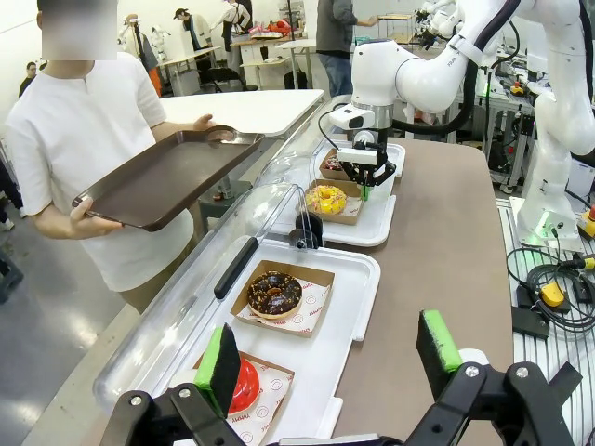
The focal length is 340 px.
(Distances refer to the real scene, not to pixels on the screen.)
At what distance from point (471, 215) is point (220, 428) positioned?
0.764 m

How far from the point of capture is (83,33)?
1.283 feet

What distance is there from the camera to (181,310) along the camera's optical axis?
1.217ft

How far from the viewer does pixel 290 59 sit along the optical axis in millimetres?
3050

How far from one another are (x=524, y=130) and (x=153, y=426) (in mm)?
2487

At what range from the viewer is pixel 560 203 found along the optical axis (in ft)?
2.414

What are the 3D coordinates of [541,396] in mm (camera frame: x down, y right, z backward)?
(49, 71, -70)

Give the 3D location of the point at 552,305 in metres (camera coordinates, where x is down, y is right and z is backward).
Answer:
(0.179, 0.594, -0.609)

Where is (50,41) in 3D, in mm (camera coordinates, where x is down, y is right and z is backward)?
(-293, -386, -366)

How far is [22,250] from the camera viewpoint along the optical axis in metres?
2.252

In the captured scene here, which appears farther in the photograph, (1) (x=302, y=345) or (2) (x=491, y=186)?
(2) (x=491, y=186)

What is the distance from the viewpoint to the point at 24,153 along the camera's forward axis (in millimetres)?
460

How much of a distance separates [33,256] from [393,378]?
9.432ft

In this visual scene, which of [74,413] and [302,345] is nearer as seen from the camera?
[302,345]

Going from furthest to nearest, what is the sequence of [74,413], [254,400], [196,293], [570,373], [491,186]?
[74,413] → [491,186] → [570,373] → [254,400] → [196,293]

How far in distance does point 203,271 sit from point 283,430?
0.775 feet

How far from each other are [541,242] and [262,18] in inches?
149.74

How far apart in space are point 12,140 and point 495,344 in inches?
35.85

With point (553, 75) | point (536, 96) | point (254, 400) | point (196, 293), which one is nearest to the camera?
point (196, 293)

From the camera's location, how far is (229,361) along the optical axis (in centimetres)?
12.8

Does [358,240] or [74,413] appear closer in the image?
[358,240]

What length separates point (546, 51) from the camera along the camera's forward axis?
1.595 metres

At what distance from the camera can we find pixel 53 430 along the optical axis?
1093mm
